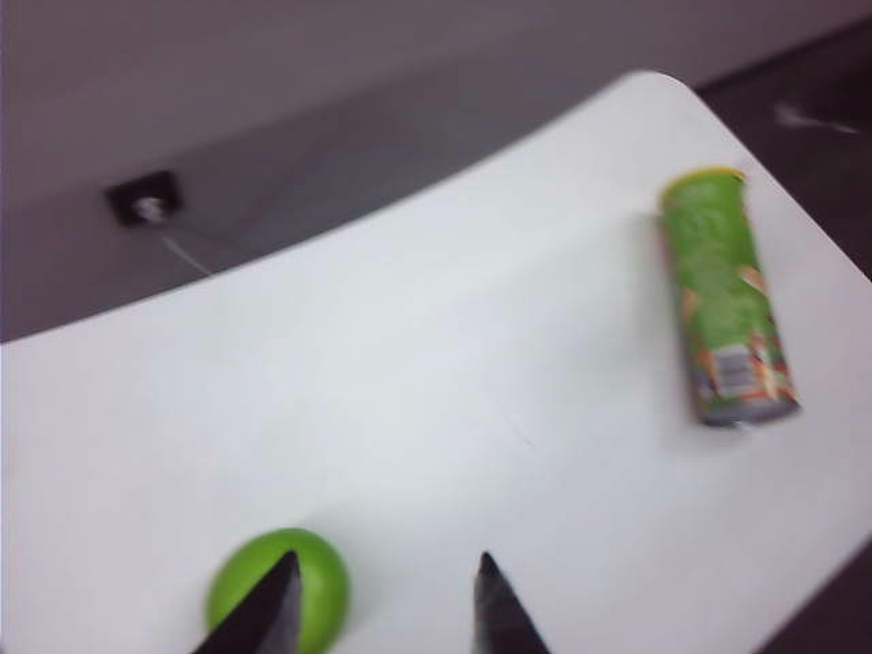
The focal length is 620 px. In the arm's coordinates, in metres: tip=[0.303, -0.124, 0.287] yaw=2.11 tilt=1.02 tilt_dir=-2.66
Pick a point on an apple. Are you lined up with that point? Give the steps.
Apple: pixel (322, 568)
Spot straight below the gripper: (377, 651)
Offset right in the picture ≈ -0.033 m
Offset up in the picture ≈ 0.038 m
Picture right, in the arm's axes = (cos(yaw), sin(yaw)) = (cos(2.11), sin(2.11)) = (-0.513, 0.858)
Picture up, in the arm's axes = (-sin(yaw), cos(yaw)) = (-0.858, -0.513)
Move = offset right × picture right + offset up × picture up = -0.033 × (-0.513, 0.858) + 0.038 × (-0.858, -0.513) = (-0.016, -0.048) m
Target = tip + move = (0.303, -0.124) + (-0.016, -0.048) = (0.287, -0.172) m
Distance to move = √((-0.016)² + (-0.048)²) = 0.051 m
Lined up (within 0.02 m)? 0.051 ≥ 0.02, so no
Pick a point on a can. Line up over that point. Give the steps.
Can: pixel (740, 375)
Spot straight below the gripper: (377, 651)
Offset right in the picture ≈ 0.251 m
Offset up in the picture ≈ 0.182 m
Picture right, in the arm's axes = (cos(yaw), sin(yaw)) = (cos(2.11), sin(2.11)) = (-0.513, 0.858)
Picture up, in the arm's axes = (-sin(yaw), cos(yaw)) = (-0.858, -0.513)
Move = offset right × picture right + offset up × picture up = 0.251 × (-0.513, 0.858) + 0.182 × (-0.858, -0.513) = (-0.285, 0.122) m
Target = tip + move = (0.303, -0.124) + (-0.285, 0.122) = (0.018, -0.002) m
Distance to move = √((-0.285)² + 0.122²) = 0.310 m
Lined up before moving (within 0.02 m)? 0.310 ≥ 0.02, so no
